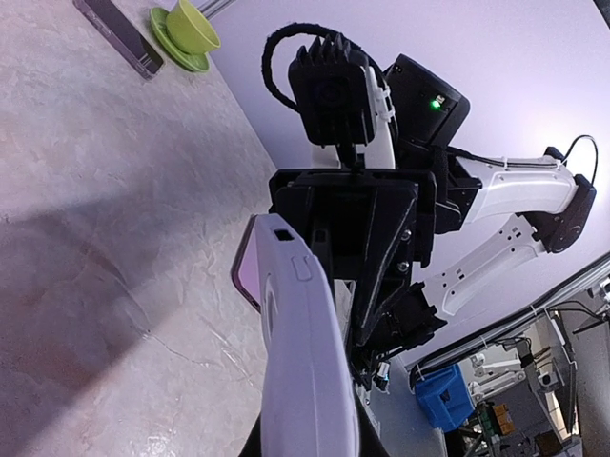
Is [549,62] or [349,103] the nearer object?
[349,103]

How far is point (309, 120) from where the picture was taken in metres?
0.158

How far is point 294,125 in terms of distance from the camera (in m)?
0.709

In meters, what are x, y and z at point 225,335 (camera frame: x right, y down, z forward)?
(-0.067, 0.089, 0.266)

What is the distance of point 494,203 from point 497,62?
495 millimetres

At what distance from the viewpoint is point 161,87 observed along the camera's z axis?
375 millimetres

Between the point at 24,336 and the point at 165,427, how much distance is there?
0.097m

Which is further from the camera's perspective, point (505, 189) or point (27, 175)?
point (505, 189)

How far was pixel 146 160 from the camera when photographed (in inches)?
11.14

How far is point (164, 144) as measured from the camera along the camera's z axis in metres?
0.324

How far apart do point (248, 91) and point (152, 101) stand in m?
0.408

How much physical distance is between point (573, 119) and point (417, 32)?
1.354 ft

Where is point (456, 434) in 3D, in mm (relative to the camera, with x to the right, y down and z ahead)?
(1875, 2570, 3379)

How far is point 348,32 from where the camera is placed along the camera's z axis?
642 millimetres

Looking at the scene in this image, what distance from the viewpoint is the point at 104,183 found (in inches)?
8.68

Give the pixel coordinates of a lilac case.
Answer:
(303, 362)

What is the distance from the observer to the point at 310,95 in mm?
148

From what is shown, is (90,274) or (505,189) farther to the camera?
(505,189)
